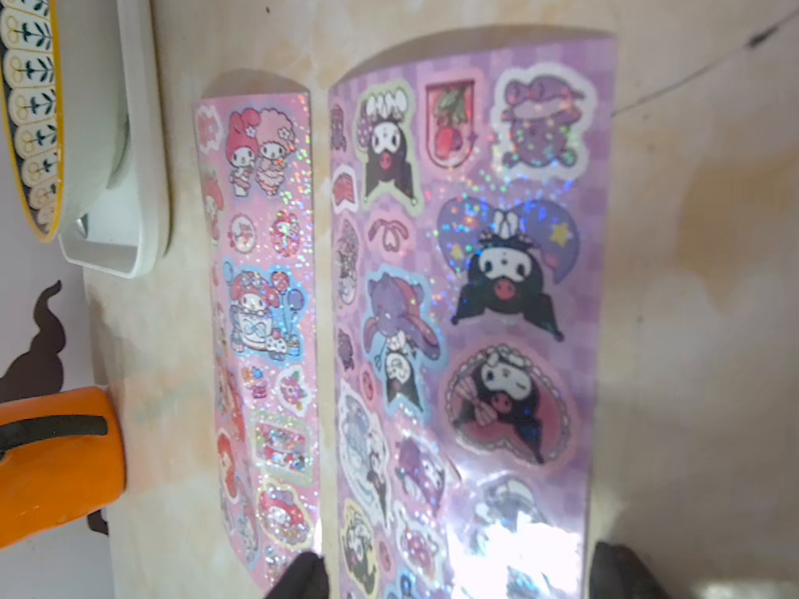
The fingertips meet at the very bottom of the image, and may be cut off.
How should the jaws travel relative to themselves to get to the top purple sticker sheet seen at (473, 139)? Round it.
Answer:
It needs 0 cm right, 6 cm up and 4 cm forward.
